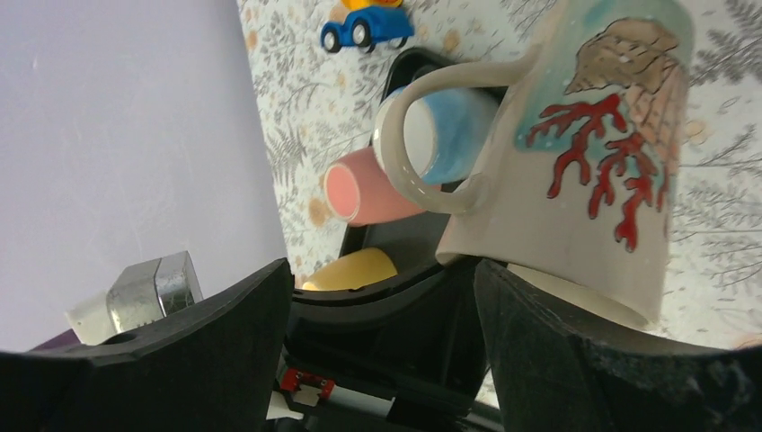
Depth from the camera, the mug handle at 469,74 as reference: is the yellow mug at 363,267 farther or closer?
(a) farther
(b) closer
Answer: a
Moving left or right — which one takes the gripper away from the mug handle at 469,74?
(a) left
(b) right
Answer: a
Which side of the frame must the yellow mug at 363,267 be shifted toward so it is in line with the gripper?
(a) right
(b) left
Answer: a
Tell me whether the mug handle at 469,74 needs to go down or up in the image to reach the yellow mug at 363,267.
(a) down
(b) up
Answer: a
